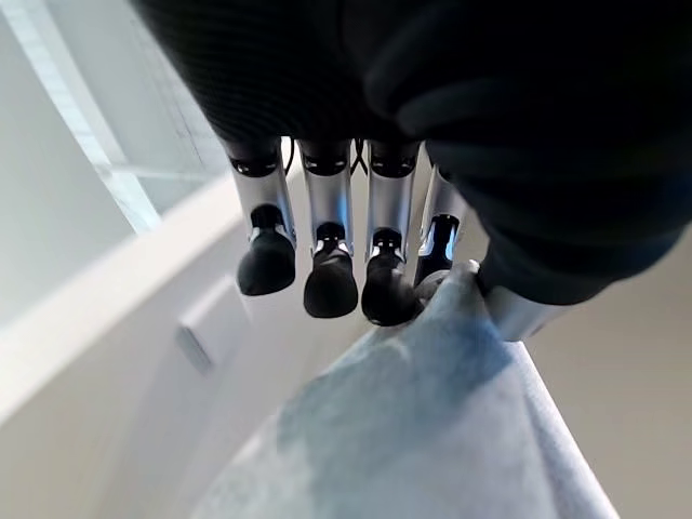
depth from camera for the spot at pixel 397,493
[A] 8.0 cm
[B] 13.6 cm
[A] 8.0 cm
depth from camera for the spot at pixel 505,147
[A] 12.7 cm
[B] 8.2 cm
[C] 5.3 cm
[C] 5.3 cm
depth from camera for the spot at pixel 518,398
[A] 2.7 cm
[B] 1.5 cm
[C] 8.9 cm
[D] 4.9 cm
[C] 8.9 cm
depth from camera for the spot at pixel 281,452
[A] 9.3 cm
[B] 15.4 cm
[A] 9.3 cm
